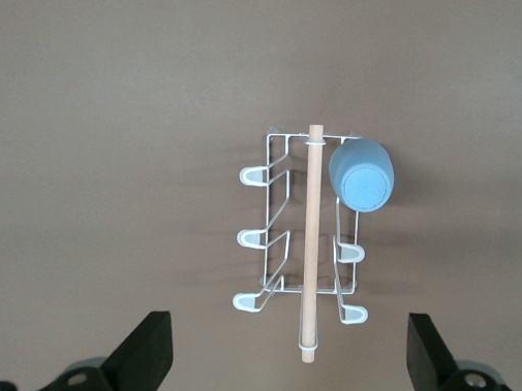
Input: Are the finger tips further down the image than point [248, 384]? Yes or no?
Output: no
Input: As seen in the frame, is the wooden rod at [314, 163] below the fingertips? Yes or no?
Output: no
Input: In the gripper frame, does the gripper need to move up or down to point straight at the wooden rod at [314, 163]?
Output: up
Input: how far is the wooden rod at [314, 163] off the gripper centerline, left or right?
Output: right 1.0 cm
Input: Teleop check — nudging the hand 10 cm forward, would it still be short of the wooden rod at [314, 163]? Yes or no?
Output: yes
